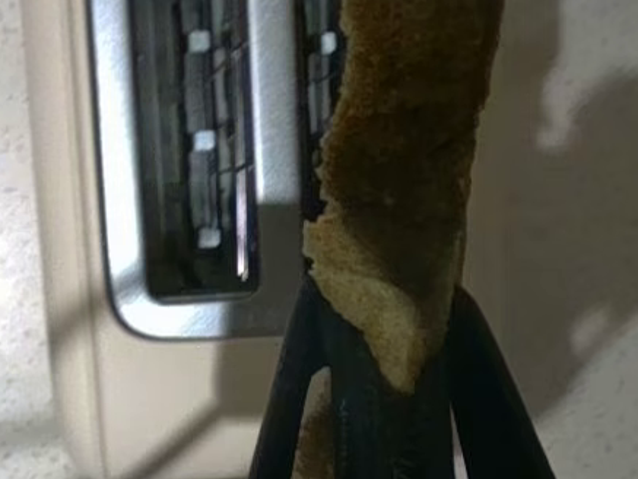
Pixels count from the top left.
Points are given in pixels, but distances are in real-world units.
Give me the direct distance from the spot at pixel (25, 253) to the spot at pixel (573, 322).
10.0 inches
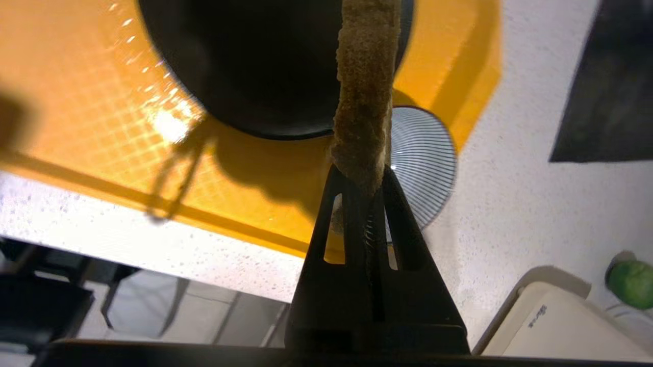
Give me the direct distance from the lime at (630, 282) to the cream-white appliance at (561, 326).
7.7 inches
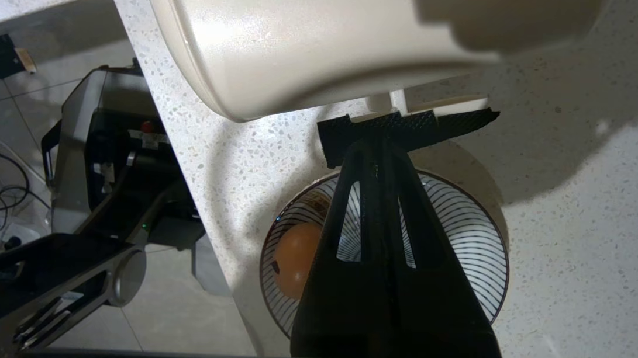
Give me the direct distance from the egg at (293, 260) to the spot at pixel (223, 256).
3.2 inches
